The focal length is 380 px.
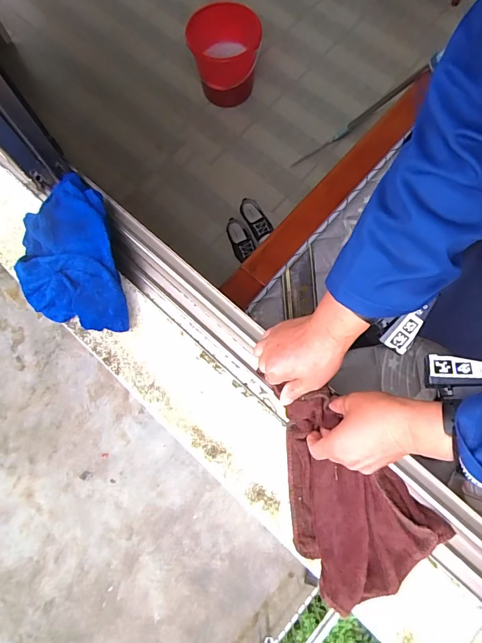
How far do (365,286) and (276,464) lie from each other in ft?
0.816

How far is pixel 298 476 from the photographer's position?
0.443 metres

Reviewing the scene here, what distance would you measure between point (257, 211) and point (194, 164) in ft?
1.275

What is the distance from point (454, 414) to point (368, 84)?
1915 millimetres

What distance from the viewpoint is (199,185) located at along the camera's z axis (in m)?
1.664

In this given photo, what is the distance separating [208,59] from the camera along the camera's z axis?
60.95 inches

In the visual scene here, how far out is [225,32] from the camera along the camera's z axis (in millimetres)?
1546

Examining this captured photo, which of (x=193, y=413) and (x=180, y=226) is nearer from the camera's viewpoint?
(x=193, y=413)

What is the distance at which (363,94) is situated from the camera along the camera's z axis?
1751 millimetres

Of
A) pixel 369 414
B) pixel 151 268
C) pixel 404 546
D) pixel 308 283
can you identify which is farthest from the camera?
pixel 308 283

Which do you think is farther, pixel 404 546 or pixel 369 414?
pixel 404 546

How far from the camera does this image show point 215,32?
1.577 meters

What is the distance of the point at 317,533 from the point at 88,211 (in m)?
0.477

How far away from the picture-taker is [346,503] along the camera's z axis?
0.423m

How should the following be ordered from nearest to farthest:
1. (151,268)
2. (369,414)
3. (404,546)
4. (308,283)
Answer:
(369,414) → (404,546) → (151,268) → (308,283)

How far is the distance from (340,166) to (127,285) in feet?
2.832

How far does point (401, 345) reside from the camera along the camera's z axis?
0.371 m

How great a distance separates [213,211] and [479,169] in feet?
4.715

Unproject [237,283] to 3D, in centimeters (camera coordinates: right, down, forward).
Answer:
(-0.9, -10.3, 103.9)

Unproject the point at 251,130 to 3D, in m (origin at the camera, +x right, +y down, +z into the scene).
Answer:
(0.047, -0.862, 1.722)

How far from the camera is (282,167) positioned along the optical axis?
5.519 ft

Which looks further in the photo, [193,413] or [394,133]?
[394,133]

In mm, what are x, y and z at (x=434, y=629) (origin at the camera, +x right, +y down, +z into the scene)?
(209, 332, 410)
